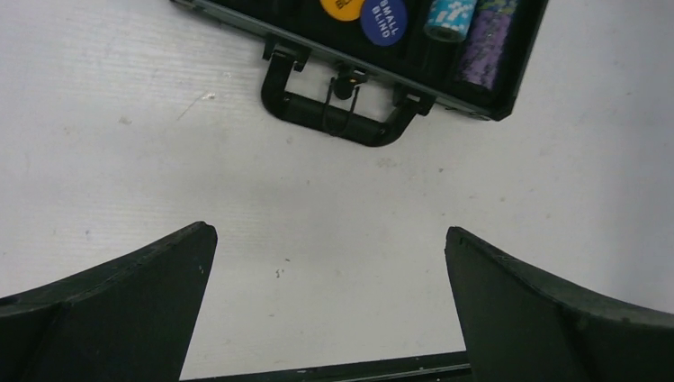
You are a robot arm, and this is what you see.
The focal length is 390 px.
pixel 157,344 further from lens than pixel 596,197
nope
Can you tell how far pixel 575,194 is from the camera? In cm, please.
48.7cm
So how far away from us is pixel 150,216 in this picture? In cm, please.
33.8cm
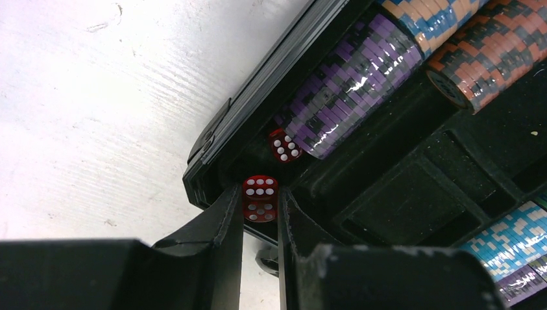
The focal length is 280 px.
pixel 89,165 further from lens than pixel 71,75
yep
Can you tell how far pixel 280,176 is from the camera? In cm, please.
17.8cm
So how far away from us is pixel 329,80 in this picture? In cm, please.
12.9cm
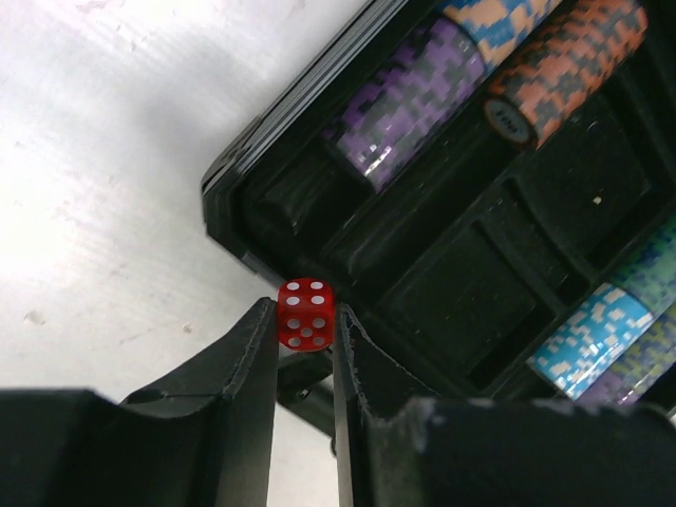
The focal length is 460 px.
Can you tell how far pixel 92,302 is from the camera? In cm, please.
21.8cm
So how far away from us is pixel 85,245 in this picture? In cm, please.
20.9cm
